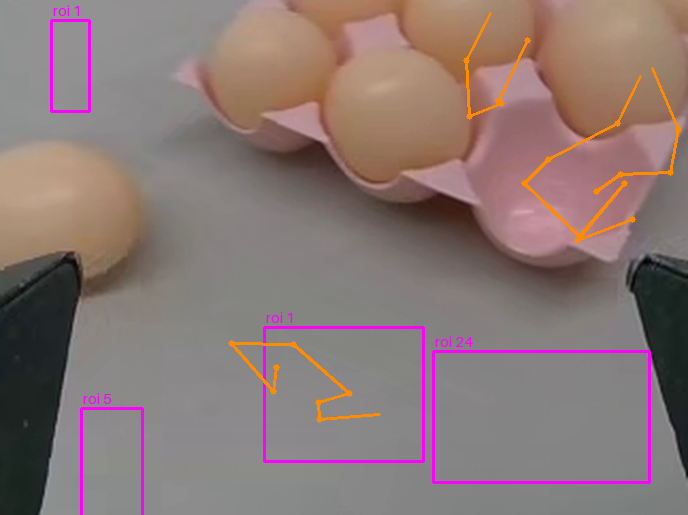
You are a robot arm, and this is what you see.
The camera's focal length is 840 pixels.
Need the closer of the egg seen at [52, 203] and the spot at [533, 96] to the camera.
the egg seen at [52, 203]
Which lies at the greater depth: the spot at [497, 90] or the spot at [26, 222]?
the spot at [497, 90]
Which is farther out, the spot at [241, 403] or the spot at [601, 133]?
the spot at [601, 133]
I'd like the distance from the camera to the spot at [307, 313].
around 22.0 cm
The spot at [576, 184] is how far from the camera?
around 23.8 cm
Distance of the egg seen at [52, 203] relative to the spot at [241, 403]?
around 6.7 cm
